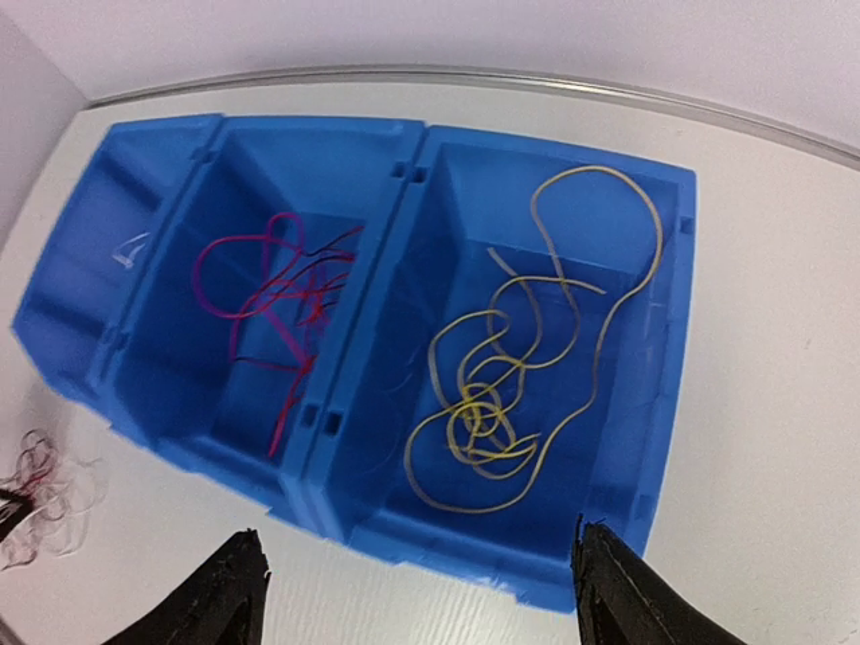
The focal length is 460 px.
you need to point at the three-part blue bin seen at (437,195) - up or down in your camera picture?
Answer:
up
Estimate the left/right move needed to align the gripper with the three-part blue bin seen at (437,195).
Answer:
right: 0.5 in
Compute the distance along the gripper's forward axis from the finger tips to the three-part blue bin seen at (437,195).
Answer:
7.9 in
